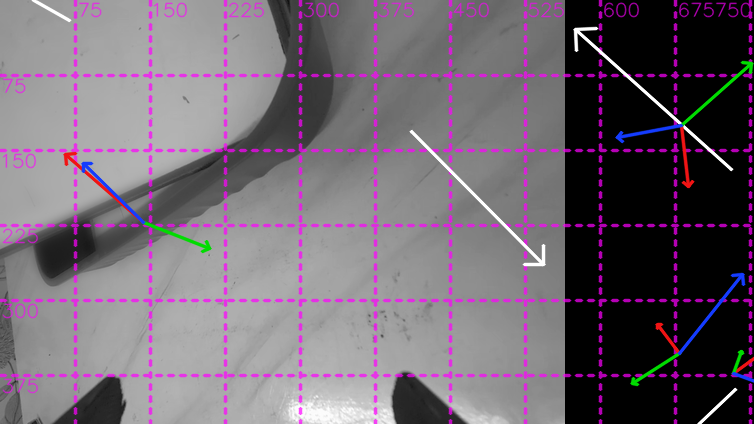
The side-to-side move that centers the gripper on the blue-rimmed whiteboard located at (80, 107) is 4.9 inches left.
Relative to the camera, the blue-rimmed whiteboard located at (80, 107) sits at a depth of 7.7 inches.
